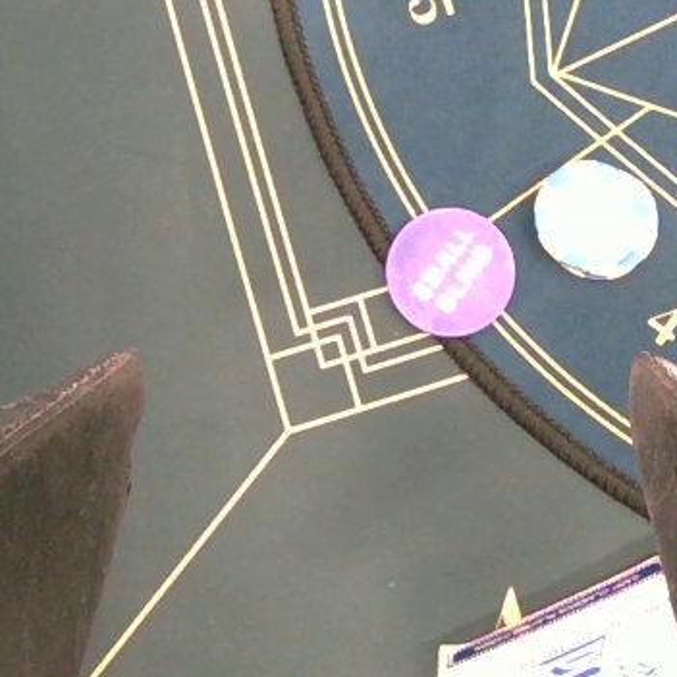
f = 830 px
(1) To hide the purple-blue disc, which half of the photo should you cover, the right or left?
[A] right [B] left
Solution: A
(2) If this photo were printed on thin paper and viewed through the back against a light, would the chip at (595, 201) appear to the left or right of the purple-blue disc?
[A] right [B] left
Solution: B
